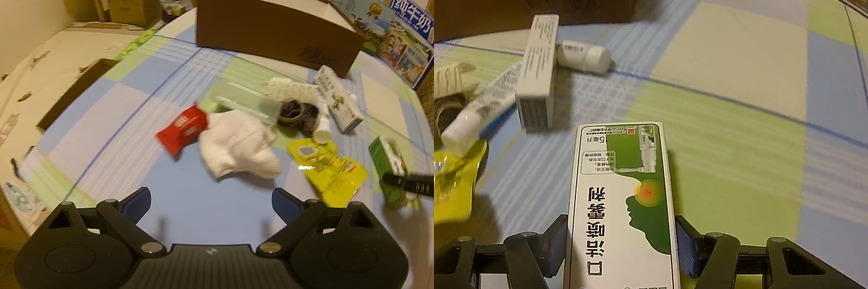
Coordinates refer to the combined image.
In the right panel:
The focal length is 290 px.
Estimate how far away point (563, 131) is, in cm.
23.1
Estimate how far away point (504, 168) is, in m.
0.215
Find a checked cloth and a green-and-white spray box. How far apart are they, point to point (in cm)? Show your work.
Checked cloth: pixel (738, 71), depth ~ 25.3 cm
Green-and-white spray box: pixel (622, 214), depth ~ 13.0 cm
Gap across the image ~ 15.3 cm
Depth gap = 25.3 - 13.0 = 12.3 cm
Distance = sqrt(gap across the image**2 + depth gap**2) = sqrt(15.3**2 + 12.3**2) = 19.6 cm
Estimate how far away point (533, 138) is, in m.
0.230
